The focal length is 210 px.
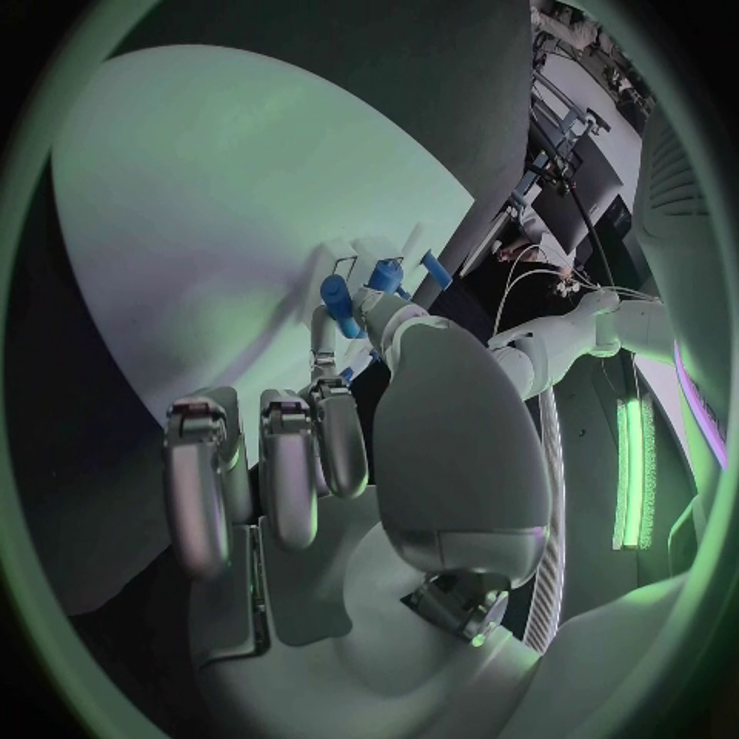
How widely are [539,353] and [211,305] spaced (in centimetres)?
42.8

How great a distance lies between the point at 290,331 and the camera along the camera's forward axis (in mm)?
142

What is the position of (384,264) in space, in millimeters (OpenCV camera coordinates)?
(15, -58, 135)

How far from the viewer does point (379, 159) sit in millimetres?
88

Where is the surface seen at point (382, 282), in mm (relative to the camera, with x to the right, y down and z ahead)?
(13, -47, 137)

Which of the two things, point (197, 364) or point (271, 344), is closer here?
point (197, 364)

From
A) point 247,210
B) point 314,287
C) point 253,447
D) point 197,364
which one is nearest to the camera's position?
point 247,210

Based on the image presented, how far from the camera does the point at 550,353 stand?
273 millimetres

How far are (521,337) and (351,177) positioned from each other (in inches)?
14.50

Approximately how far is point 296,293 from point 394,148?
88 millimetres

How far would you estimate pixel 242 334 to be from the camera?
10.5 centimetres

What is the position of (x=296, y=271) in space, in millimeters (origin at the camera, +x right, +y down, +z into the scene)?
(-37, -43, 107)

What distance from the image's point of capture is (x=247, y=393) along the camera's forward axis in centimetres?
14.9

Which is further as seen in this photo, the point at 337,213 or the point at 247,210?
the point at 337,213

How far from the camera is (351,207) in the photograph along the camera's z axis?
3.99 inches

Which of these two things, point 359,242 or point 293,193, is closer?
point 293,193

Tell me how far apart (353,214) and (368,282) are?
0.131 ft

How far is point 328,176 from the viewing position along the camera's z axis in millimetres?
77

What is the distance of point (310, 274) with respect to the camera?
11.7cm

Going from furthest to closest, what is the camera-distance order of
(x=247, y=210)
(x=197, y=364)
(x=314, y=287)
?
(x=314, y=287)
(x=197, y=364)
(x=247, y=210)

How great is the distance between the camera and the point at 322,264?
0.369 feet

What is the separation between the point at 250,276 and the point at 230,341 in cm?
3.4

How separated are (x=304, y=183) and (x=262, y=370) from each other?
0.362 feet
